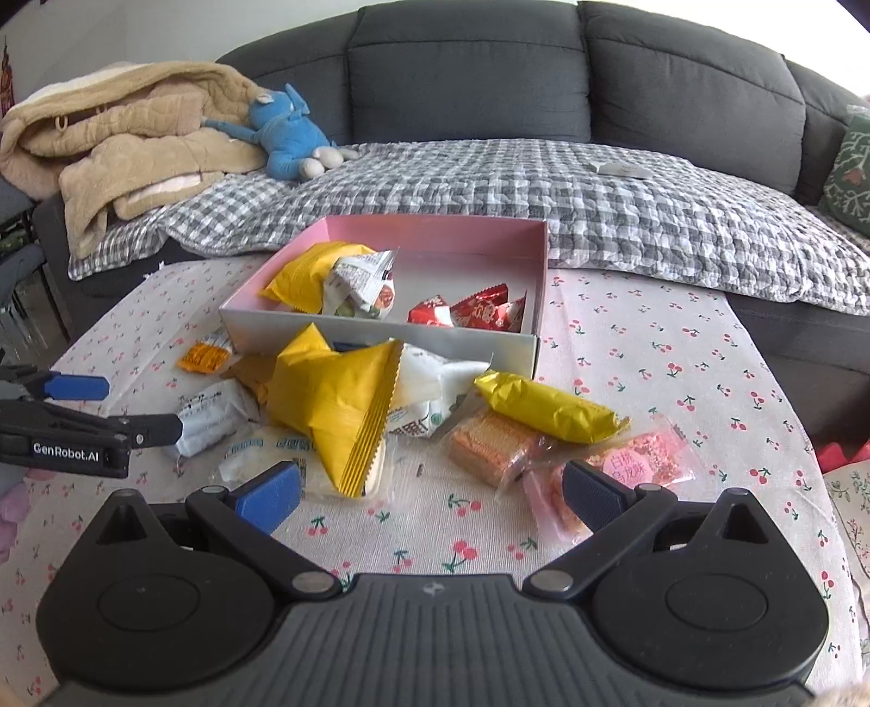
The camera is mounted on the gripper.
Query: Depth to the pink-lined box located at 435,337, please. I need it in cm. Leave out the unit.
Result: 25.6
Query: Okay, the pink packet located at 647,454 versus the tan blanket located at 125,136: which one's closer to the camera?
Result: pink packet
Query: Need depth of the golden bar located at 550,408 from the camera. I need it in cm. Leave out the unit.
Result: 20.0
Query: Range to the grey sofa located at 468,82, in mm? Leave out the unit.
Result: 734
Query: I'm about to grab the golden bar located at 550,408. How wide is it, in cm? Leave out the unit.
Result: 2.4
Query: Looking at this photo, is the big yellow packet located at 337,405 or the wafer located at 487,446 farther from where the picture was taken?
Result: wafer
